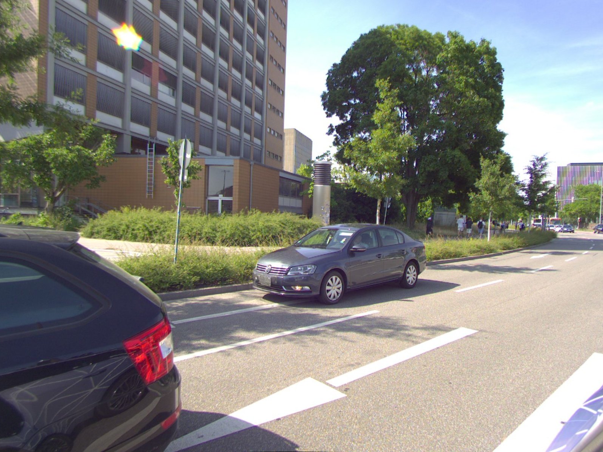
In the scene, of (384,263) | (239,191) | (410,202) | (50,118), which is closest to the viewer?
(50,118)

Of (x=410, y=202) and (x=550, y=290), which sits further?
(x=410, y=202)

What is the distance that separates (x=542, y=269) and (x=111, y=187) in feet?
86.2

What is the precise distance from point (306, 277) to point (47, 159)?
68.8ft

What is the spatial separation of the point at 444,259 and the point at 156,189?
1971 cm

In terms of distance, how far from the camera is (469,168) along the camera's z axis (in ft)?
96.4

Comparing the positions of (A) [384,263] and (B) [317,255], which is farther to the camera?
(A) [384,263]

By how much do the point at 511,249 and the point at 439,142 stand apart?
1263 centimetres

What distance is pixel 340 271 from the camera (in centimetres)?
711

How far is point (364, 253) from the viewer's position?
7525 millimetres

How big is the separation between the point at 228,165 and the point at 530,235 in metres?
21.5

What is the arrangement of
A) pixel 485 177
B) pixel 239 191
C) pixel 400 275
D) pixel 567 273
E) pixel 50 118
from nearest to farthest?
pixel 50 118 → pixel 400 275 → pixel 567 273 → pixel 485 177 → pixel 239 191

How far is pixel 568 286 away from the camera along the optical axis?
30.3 feet

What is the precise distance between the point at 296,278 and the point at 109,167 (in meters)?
25.0

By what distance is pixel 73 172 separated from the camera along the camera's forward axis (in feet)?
69.7

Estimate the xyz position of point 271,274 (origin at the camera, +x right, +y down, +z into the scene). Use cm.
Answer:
(-54, 86, 687)

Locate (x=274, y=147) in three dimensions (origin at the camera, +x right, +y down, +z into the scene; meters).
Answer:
(-4.36, -12.26, 60.53)

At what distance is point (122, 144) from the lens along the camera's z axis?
30.2 m

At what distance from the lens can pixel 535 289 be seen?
28.7 ft

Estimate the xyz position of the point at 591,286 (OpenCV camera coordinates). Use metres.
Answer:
(7.14, 1.44, 9.44)

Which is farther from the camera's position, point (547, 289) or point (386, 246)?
point (547, 289)

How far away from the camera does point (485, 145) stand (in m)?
31.6

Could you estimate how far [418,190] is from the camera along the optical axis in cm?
3508
